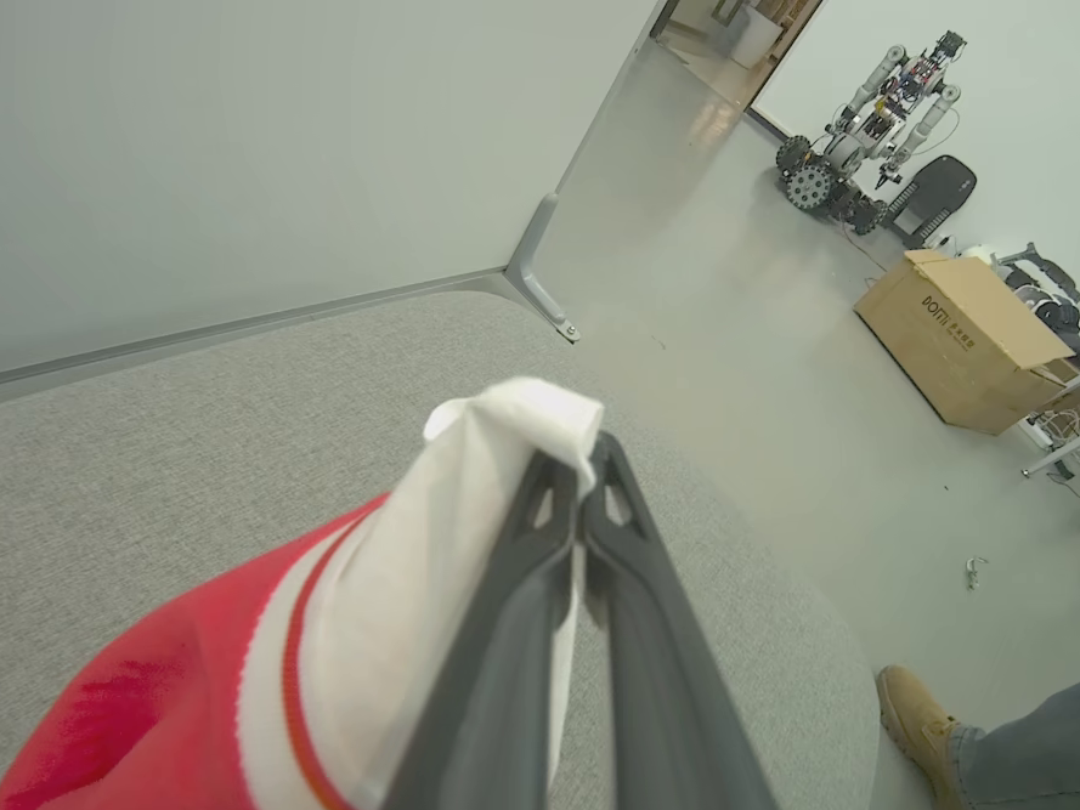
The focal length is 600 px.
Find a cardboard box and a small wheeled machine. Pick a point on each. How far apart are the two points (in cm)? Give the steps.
Cardboard box: at (973, 347), depth ≈ 187.3 cm
Small wheeled machine: at (870, 131), depth ≈ 288.8 cm
Gap across the image ≈ 120.7 cm
Depth gap = 288.8 − 187.3 = 101.5 cm
Total distance = √(gap across the image² + depth gap²) = √(120.7² + 101.5²) = 157.7 cm
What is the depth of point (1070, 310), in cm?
274.3
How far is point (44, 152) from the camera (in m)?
0.452
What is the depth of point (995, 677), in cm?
117.0
